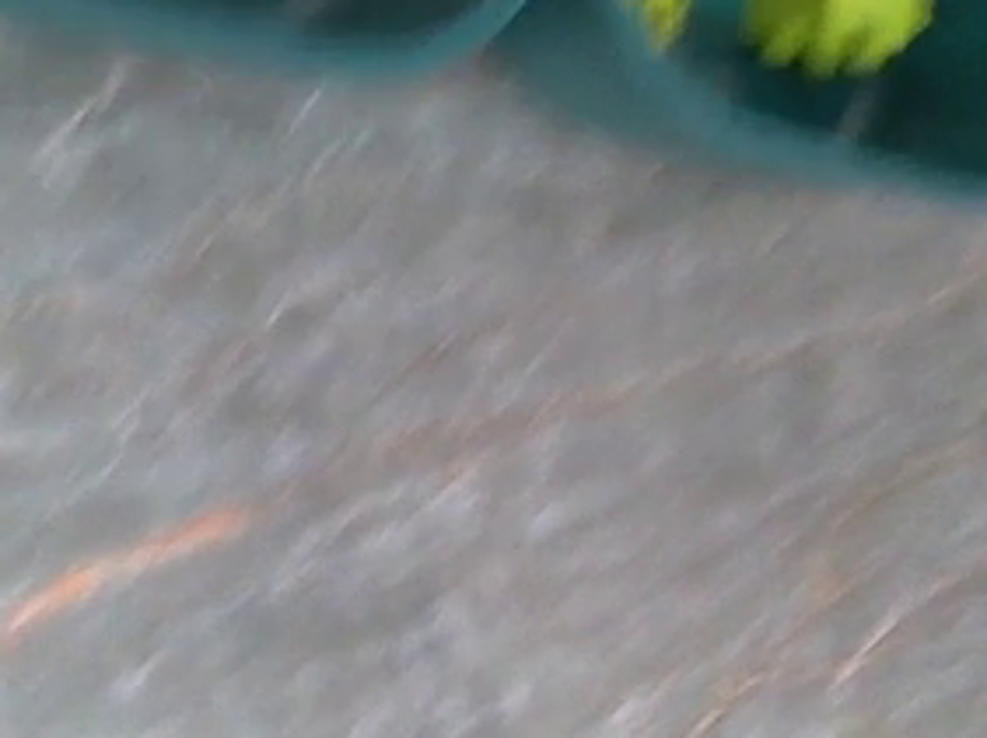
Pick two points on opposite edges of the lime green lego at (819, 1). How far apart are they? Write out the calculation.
Real size ≈ 4.7 cm
Edges: (747, 1), (932, 1)
Apparent size = 932 − 747 = 185 px
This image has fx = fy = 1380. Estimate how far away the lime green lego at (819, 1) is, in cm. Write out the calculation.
Depth = focal length × real size / apparent size = 1380 × 4.7 / 185 = 35.1 cm
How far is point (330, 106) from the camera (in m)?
0.305
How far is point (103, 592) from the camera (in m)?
0.286
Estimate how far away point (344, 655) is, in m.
0.317
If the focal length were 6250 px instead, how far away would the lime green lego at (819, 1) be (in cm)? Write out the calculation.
Depth = focal length × real size / apparent size = 6250 × 4.7 / 185 = 158.8 cm
